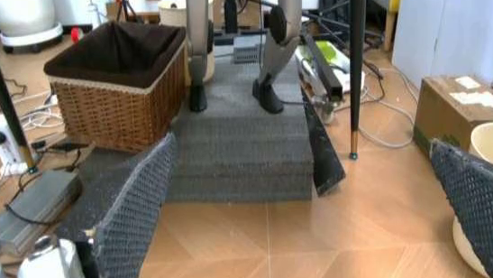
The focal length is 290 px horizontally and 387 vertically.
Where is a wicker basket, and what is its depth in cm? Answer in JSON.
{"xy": [117, 88], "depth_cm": 93.2}
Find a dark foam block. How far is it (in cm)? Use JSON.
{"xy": [241, 146], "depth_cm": 106.3}
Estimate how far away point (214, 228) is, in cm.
94.3
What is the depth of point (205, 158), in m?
1.014
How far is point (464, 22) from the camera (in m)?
1.260
